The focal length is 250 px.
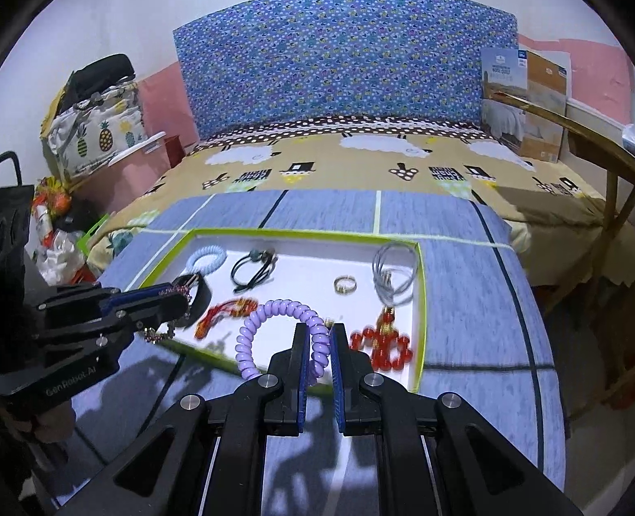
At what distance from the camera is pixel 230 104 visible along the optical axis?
1198mm

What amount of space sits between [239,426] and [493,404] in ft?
0.596

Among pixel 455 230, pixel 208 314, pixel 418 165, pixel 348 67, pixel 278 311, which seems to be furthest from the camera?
pixel 348 67

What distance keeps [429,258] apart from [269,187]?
0.458 metres

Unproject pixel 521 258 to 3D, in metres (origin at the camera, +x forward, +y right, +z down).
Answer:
(0.433, 0.464, -0.006)

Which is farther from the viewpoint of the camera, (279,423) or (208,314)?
(208,314)

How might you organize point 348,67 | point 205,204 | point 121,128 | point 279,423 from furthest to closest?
point 348,67, point 121,128, point 205,204, point 279,423

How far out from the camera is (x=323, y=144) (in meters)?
0.892

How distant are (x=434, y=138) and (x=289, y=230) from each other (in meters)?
0.964

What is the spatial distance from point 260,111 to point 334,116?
1.363 ft

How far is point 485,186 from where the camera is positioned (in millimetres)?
537

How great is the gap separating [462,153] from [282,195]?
0.741 metres

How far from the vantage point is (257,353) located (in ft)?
0.637

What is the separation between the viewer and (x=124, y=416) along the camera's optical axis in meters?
0.141

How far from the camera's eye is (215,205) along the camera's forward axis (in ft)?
1.395

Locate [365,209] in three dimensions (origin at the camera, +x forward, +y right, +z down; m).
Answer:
(0.347, 0.068, -0.069)

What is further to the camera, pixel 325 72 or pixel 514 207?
pixel 325 72

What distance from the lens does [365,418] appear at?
0.209 ft

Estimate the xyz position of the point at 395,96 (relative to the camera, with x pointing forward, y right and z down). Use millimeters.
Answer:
(1082, 407, -854)

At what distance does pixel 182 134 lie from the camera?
51.14 inches

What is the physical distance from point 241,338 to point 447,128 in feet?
4.422

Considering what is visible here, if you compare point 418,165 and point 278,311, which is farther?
point 418,165

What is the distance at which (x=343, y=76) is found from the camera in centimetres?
105.3
